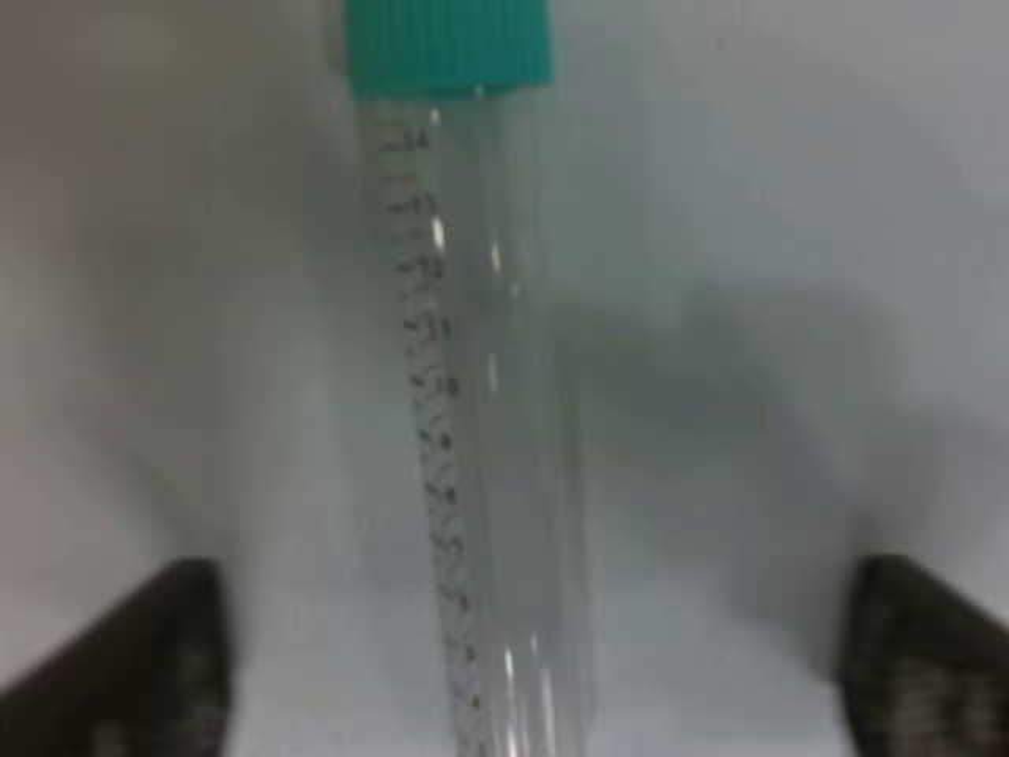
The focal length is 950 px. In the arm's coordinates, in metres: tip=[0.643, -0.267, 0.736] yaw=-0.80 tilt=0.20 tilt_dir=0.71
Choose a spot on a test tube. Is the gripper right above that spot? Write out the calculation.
Test tube: at (489, 396)
Spot straight below the gripper: (534, 598)
Error right in the image ≈ -0.005 m
Error up in the image ≈ 0.028 m
Image right, in the arm's axes = (cos(yaw), sin(yaw)) = (cos(-0.80), sin(-0.80)) = (0.697, -0.717)
Image up, in the arm's axes = (-sin(yaw), cos(yaw)) = (0.717, 0.697)
Move = error right · image right + error up · image up = -0.005 · (0.697, -0.717) + 0.028 · (0.717, 0.697) = (0.017, 0.023) m
Target = tip + move = (0.643, -0.267) + (0.017, 0.023) = (0.660, -0.244) m
Distance to move = √(0.017² + 0.023²) = 0.029 m
Lined up (within 0.02 m)? 0.029 ≥ 0.02, so no
